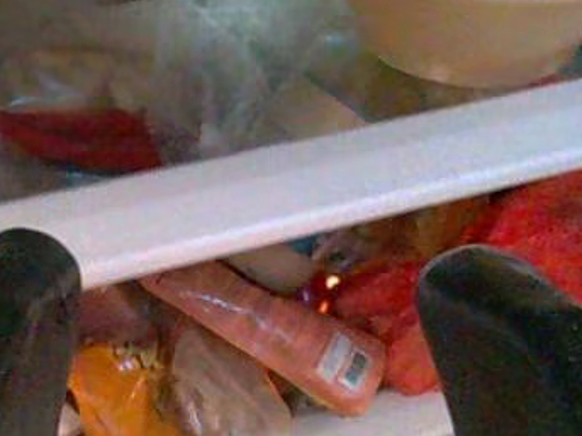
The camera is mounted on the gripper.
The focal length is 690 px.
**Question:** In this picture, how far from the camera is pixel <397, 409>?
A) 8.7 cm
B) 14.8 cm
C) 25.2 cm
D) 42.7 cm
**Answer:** D)

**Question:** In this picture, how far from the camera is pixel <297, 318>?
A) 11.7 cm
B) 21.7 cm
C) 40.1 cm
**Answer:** C)

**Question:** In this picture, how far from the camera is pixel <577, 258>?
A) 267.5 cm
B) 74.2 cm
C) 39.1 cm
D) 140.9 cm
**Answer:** C)

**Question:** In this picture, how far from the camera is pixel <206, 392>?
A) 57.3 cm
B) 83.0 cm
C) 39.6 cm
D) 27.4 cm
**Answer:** C)

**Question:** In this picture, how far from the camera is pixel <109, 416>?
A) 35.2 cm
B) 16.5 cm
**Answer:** A)

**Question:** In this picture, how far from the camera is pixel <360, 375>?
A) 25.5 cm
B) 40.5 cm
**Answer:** B)

